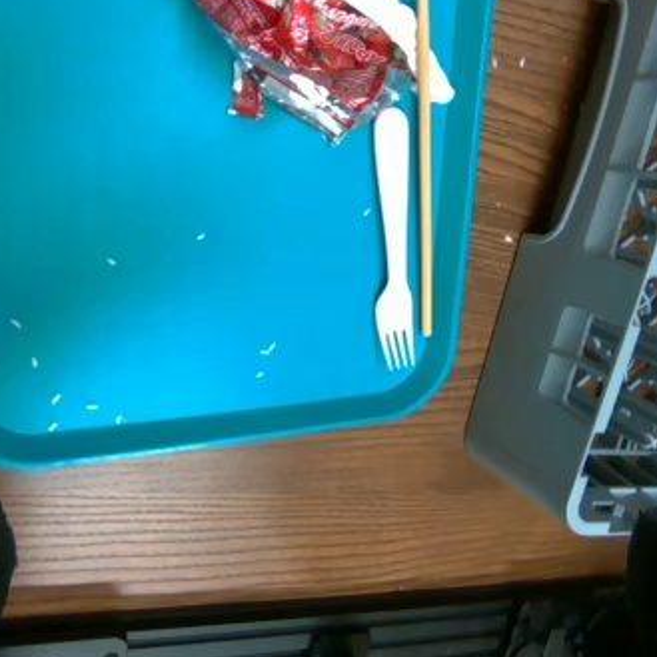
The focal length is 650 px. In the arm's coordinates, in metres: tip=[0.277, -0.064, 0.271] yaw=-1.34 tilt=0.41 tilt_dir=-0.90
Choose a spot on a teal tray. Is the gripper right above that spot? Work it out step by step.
Teal tray: pixel (156, 232)
Where the gripper would land: (127, 228)
Offset right in the picture: about 0.015 m
Offset up in the picture: about -0.003 m
Picture right, in the arm's axes = (cos(yaw), sin(yaw)) = (cos(-1.34), sin(-1.34)) = (0.229, -0.973)
Picture up, in the arm's axes = (-sin(yaw), cos(yaw)) = (0.973, 0.229)
Move = offset right * picture right + offset up * picture up = 0.015 * (0.229, -0.973) + (-0.003) * (0.973, 0.229) = (0.001, -0.015) m
Target = tip + move = (0.277, -0.064) + (0.001, -0.015) = (0.278, -0.079) m
Distance to move = sqrt(0.001^2 + (-0.015)^2) = 0.015 m
Lined up (within 0.02 m)? 0.015 < 0.02, so yes
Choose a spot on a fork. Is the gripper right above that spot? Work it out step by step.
Fork: pixel (392, 120)
Where the gripper would land: (127, 228)
Offset right in the picture: about 0.150 m
Offset up in the picture: about 0.055 m
Picture right, in the arm's axes = (cos(yaw), sin(yaw)) = (cos(-1.34), sin(-1.34)) = (0.229, -0.973)
Picture up, in the arm's axes = (-sin(yaw), cos(yaw)) = (0.973, 0.229)
Move = offset right * picture right + offset up * picture up = 0.150 * (0.229, -0.973) + 0.055 * (0.973, 0.229) = (0.088, -0.133) m
Target = tip + move = (0.277, -0.064) + (0.088, -0.133) = (0.365, -0.197) m
Distance to move = sqrt(0.088^2 + (-0.133)^2) = 0.159 m
Lined up (within 0.02 m)? 0.159 >= 0.02, so no
